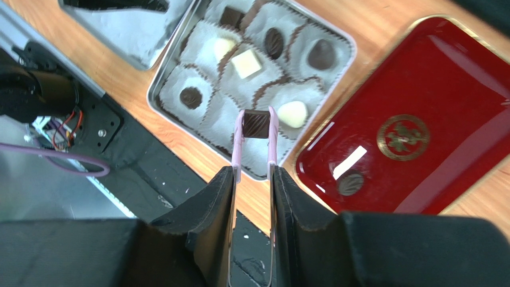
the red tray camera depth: 29.6 cm
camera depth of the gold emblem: 30.3 cm
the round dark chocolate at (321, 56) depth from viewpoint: 29.4 cm
